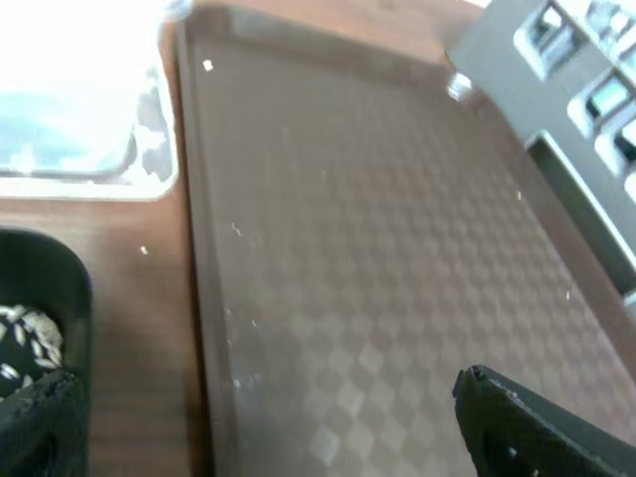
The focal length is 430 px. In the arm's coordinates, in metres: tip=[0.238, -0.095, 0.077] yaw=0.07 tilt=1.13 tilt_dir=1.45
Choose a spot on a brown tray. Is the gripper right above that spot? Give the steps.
Brown tray: pixel (386, 277)
Where the gripper would land: (175, 456)
Offset right in the picture: about 0.107 m
Offset up in the picture: about 0.099 m
Picture right, in the arm's axes = (cos(yaw), sin(yaw)) = (cos(0.07), sin(0.07)) = (0.998, 0.070)
Picture up, in the arm's axes = (-sin(yaw), cos(yaw)) = (-0.070, 0.998)
Move = offset right * picture right + offset up * picture up = 0.107 * (0.998, 0.070) + 0.099 * (-0.070, 0.998) = (0.100, 0.106) m
Goal = tip + move = (0.238, -0.095) + (0.100, 0.106) = (0.338, 0.011) m
Length of the move = sqrt(0.100^2 + 0.106^2) = 0.146 m
Lined up (within 0.02 m)? 0.146 >= 0.02, so no
